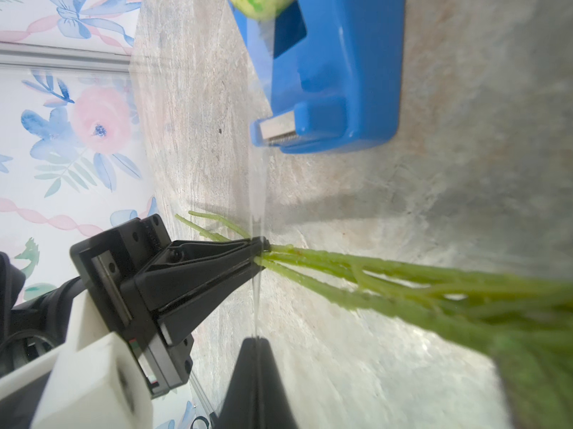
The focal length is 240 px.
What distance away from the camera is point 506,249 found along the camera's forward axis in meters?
0.089

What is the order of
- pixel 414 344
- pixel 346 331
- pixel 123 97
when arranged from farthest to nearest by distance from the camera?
1. pixel 123 97
2. pixel 346 331
3. pixel 414 344

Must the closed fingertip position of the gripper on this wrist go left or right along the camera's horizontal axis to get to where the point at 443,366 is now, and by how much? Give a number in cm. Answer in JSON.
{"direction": "right", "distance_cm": 7.7}

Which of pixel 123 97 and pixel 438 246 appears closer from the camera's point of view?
pixel 438 246

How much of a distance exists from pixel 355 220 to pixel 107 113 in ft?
2.107

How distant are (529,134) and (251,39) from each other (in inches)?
4.11

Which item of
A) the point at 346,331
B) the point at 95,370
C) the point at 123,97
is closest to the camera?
the point at 95,370

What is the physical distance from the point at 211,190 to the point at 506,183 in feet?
0.800

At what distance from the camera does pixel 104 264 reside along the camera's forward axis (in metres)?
0.124

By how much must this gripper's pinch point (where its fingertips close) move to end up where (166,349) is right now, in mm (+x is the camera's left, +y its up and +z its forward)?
(60, -23, 39)

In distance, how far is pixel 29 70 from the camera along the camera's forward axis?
0.431m

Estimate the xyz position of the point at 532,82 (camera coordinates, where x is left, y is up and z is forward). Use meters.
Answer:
(-0.069, 0.035, 0.077)

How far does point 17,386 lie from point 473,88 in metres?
0.171

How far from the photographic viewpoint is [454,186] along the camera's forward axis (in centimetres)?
9.5

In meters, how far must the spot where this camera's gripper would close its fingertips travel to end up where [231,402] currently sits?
0.030

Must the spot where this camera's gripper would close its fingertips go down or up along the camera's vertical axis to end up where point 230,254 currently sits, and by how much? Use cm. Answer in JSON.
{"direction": "up", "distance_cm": 2.8}

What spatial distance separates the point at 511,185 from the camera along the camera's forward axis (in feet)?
0.277

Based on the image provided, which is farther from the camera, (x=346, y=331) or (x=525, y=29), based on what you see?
(x=346, y=331)

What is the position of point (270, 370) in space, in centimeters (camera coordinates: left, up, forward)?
(0.6, -4.6, 7.5)

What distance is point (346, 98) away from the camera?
3.58 inches

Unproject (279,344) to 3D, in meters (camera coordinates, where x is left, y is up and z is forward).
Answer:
(0.008, -0.110, 0.219)

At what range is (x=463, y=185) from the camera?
9.3 centimetres

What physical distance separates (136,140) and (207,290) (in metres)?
0.575

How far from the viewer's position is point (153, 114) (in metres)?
0.412

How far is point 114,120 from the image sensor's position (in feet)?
1.736

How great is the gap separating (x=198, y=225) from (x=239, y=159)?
0.163m

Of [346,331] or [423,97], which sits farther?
[346,331]
